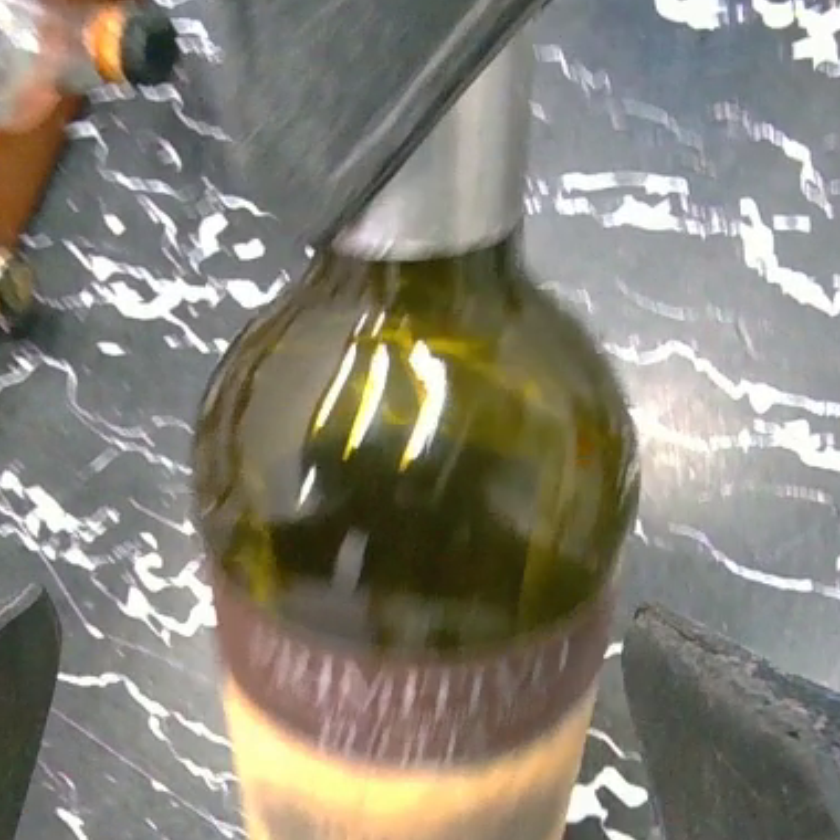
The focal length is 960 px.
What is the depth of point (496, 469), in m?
0.131
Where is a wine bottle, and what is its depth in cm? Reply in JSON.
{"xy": [414, 429], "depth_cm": 13.0}
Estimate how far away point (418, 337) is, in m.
0.130
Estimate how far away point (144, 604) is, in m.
0.353
